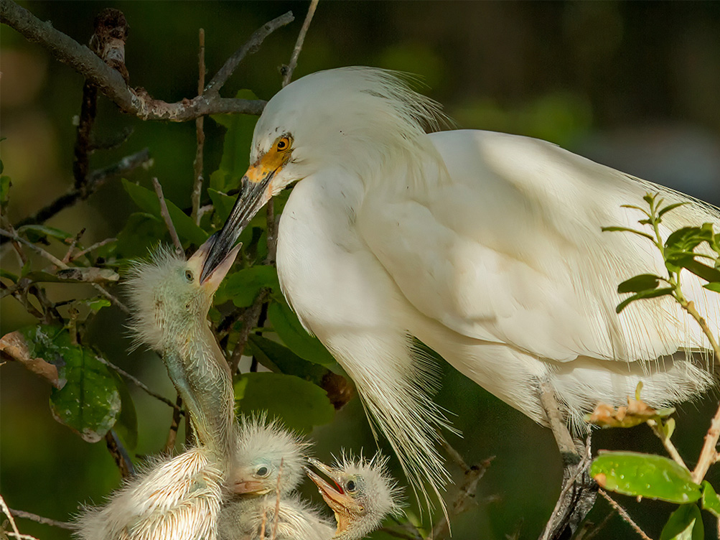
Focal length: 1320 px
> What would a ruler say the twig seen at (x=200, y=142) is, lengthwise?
Best guess, 13.1 centimetres.
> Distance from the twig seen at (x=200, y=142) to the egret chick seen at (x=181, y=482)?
They're about 23.9 centimetres apart.
